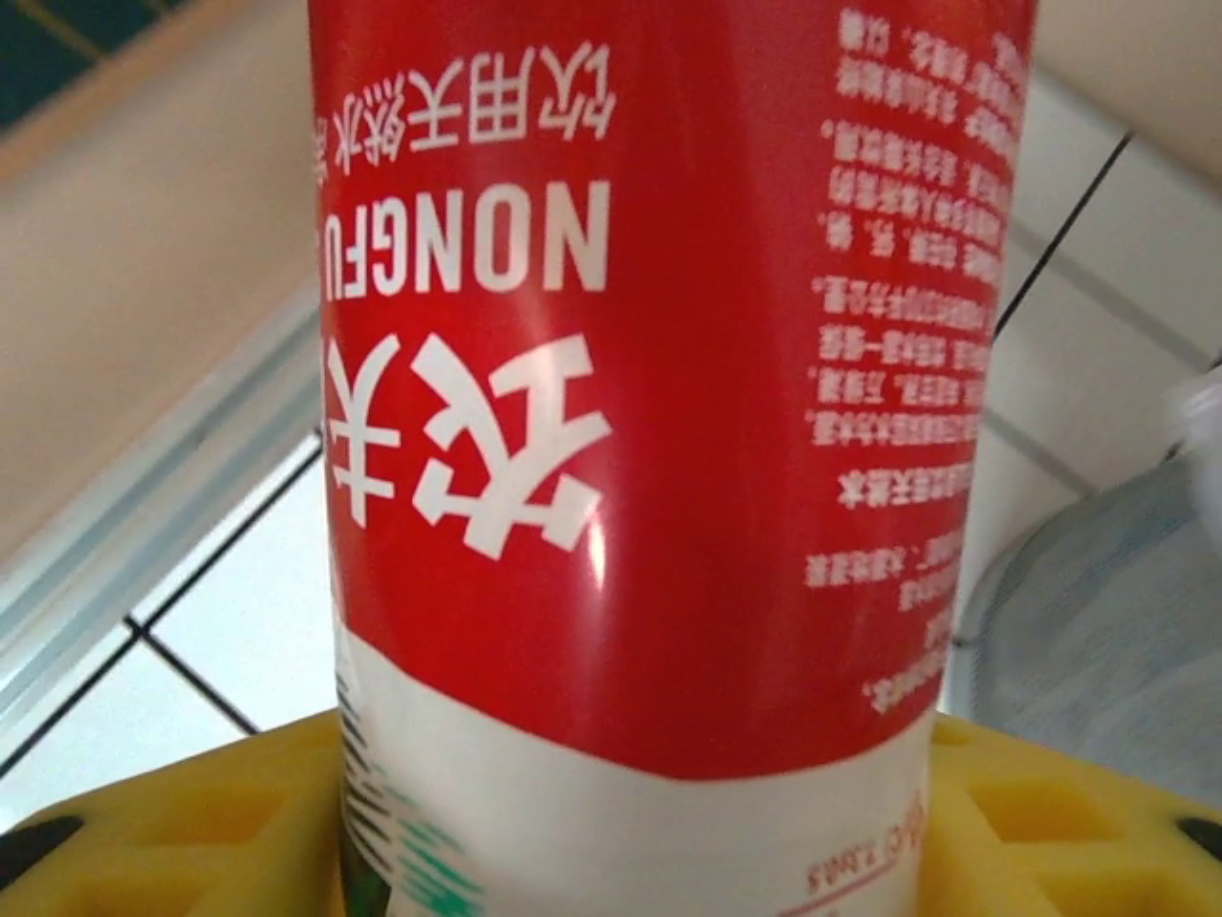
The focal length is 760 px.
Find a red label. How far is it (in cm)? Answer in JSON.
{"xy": [659, 258], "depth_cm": 5.2}
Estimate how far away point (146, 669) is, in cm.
28.1
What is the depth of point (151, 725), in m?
0.276
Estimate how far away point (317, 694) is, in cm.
28.5
